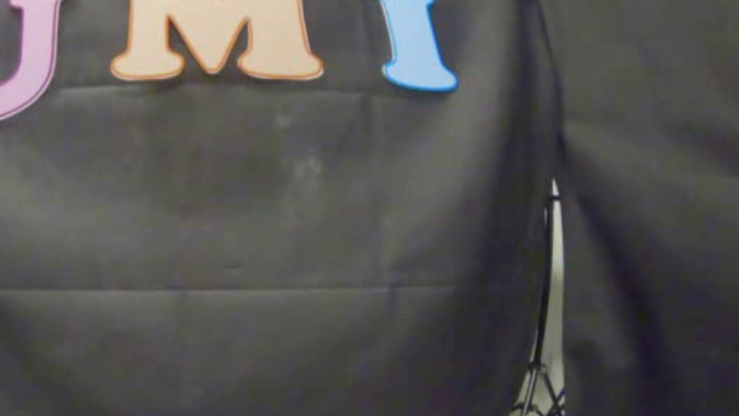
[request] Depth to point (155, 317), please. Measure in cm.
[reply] 63.5
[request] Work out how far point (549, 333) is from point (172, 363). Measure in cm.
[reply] 89.5
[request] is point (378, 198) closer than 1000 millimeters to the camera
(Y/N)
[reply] Y
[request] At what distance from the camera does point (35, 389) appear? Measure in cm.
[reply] 55.0
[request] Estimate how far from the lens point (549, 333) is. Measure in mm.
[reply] 1092
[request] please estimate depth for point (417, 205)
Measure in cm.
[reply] 83.1
